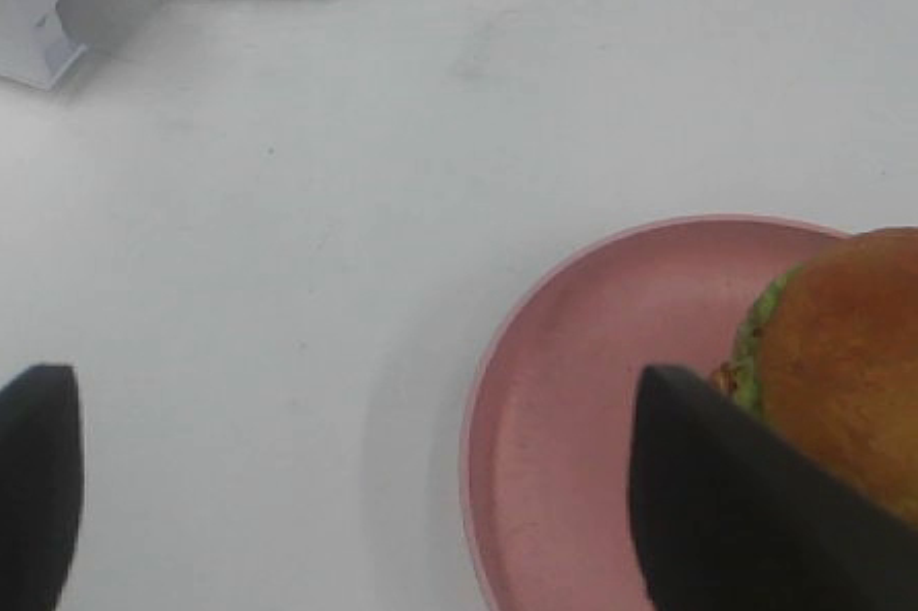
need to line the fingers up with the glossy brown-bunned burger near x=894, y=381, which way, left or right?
Right
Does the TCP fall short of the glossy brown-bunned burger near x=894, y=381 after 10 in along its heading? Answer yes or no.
No
